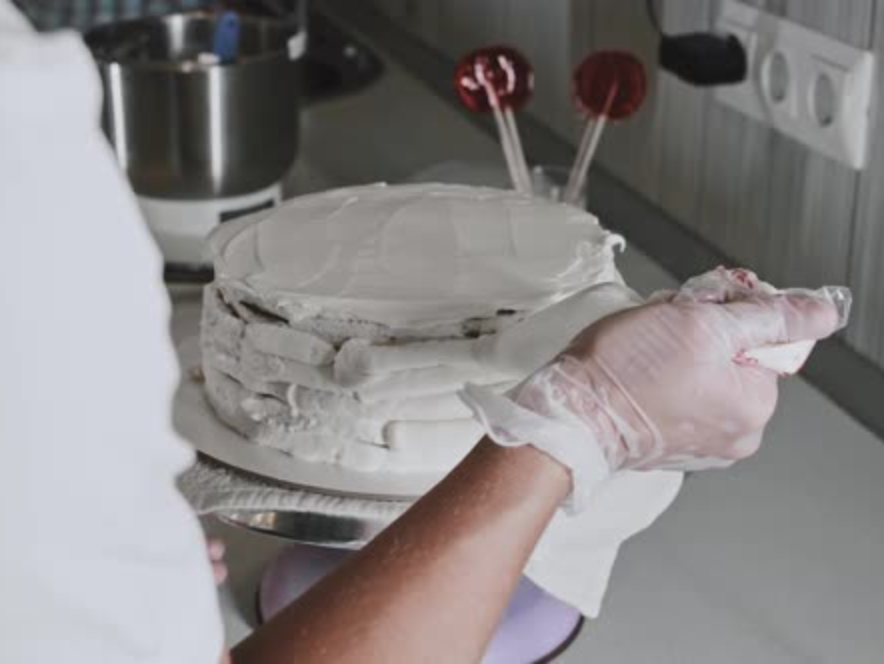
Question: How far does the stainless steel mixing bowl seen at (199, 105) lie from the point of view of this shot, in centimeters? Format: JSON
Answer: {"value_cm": 172.7}

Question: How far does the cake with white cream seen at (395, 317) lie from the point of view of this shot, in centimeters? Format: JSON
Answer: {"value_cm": 132.0}

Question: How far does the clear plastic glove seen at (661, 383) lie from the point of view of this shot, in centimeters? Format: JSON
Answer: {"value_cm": 117.4}

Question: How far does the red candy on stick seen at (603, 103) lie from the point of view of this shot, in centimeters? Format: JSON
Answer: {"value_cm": 164.5}

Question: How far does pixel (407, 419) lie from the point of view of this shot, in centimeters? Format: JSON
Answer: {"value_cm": 131.6}

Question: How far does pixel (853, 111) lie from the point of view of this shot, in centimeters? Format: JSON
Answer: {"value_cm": 153.5}

